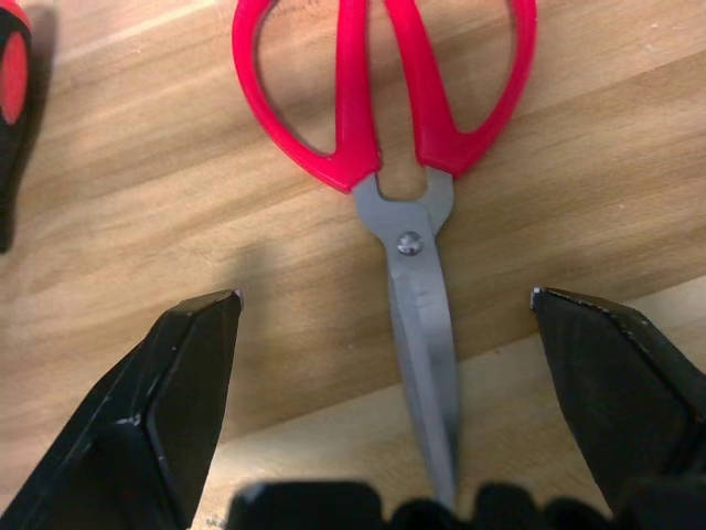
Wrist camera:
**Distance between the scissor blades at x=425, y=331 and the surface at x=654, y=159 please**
0.076 m

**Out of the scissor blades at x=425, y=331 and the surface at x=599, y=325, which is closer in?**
the surface at x=599, y=325

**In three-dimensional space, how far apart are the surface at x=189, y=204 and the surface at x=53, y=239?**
0.044 m

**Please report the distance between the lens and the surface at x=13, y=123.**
0.134 m

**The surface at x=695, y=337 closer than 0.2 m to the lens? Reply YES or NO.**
YES

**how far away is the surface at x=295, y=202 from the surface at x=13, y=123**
0.094 m

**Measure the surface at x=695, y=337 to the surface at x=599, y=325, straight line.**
0.045 m

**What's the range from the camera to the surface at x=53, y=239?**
0.130 m

